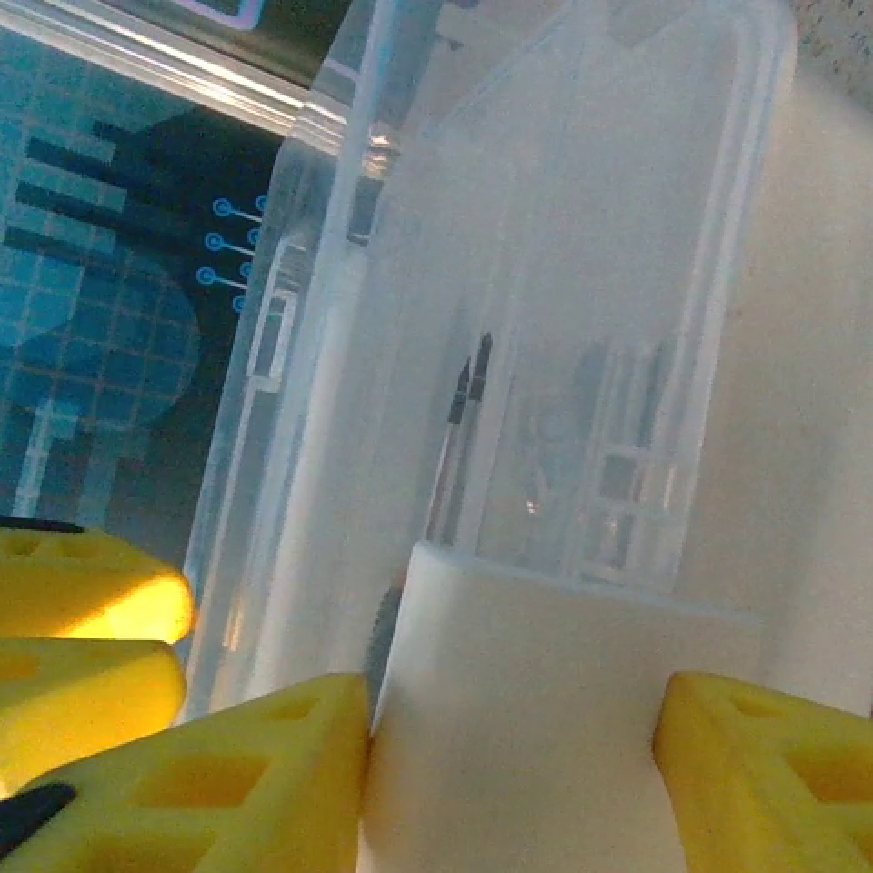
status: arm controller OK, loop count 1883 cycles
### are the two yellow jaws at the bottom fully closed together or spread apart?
spread apart

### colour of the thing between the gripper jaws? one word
White

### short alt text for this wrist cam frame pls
Yellow gripper over a clear plastic container

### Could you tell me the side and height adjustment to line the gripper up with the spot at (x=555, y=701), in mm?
right 4 mm / up 8 mm

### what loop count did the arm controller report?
1883 cycles

